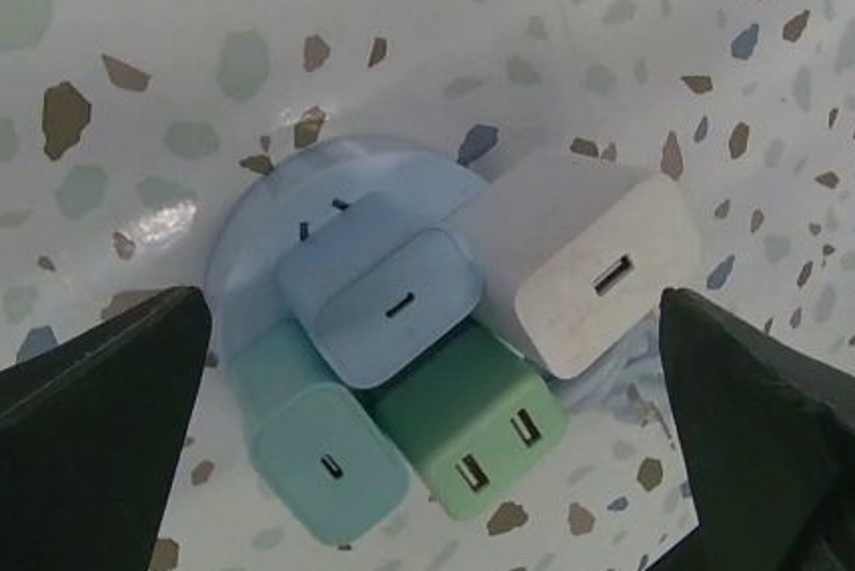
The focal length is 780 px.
Quick one: in the image, is the blue charger near (315, 447) right of the USB port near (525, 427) or left of it? Answer in JSON.
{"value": "left"}
To widen the gripper's gap from the white charger near (577, 239), is a move to the left or to the right needed? Answer in JSON.
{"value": "left"}
From the white charger near (577, 239), which vertical direction in the image leads to the blue charger near (315, 447)? Say up or down. Answer in JSON.
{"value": "down"}
Going by the picture alone, is the white charger near (577, 239) up or down from the USB port? One word. Answer in JSON.
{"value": "up"}
